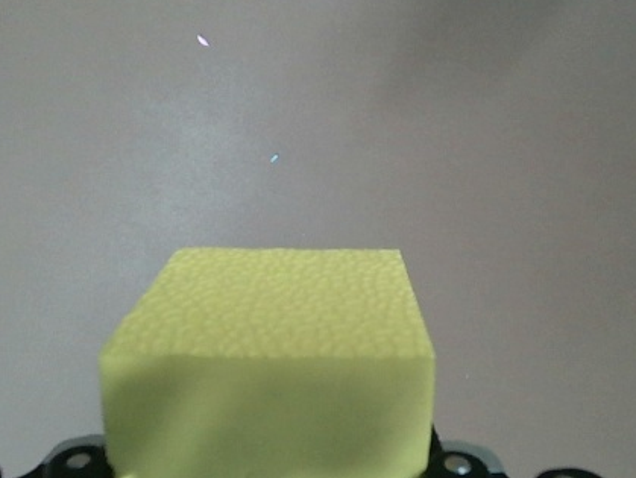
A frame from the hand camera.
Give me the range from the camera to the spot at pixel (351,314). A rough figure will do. 5 inches
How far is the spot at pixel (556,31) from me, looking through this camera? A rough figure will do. 14 inches
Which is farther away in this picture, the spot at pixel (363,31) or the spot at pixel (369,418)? the spot at pixel (363,31)
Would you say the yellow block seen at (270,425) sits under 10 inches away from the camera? yes
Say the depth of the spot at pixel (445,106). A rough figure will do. 15 inches
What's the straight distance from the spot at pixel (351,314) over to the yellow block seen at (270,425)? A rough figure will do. 1 inch
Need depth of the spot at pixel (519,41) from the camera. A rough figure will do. 15 inches
